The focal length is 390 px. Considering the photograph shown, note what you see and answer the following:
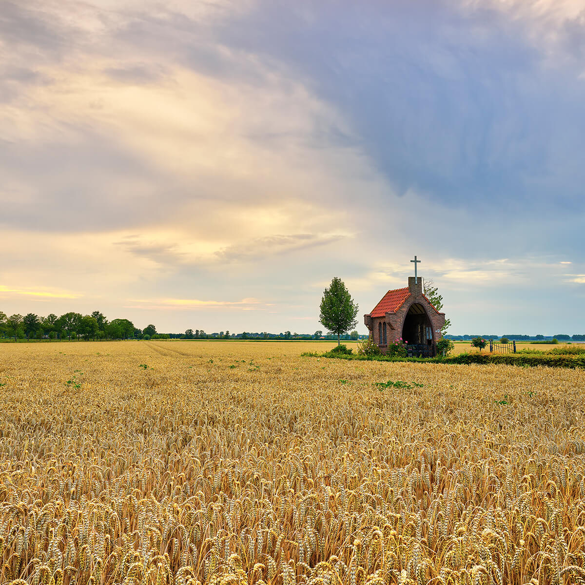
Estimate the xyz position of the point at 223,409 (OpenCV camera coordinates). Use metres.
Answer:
(-1.61, 2.72, 9.02)

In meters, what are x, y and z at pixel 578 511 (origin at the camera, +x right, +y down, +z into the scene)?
(2.92, 2.24, 3.96)

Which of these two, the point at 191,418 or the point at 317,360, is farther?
the point at 317,360

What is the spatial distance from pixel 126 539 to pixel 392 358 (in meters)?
31.6

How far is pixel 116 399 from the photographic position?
10.4 meters

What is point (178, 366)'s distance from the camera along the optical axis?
74.1 ft

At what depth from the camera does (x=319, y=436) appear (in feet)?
21.5

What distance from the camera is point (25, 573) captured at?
2.86m

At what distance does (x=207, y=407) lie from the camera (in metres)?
9.05

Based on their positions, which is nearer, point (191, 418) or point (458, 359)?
point (191, 418)

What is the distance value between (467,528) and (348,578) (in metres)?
1.39

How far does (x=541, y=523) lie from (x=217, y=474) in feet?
10.3

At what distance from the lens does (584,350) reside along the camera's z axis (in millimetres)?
26859

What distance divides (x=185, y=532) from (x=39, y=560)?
1.04 metres

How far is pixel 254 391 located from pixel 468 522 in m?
8.62

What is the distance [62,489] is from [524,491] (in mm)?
5048

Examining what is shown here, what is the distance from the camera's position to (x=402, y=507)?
3805 mm

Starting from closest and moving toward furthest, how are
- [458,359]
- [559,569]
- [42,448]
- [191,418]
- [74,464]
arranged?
[559,569] < [74,464] < [42,448] < [191,418] < [458,359]

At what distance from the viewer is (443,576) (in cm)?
231

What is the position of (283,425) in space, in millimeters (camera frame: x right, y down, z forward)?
(-176, 2604, 7566)

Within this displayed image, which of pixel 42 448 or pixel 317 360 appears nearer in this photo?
pixel 42 448

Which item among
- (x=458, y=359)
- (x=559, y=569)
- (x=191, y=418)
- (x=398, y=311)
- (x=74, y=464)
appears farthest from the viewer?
(x=398, y=311)

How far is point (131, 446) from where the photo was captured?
582cm
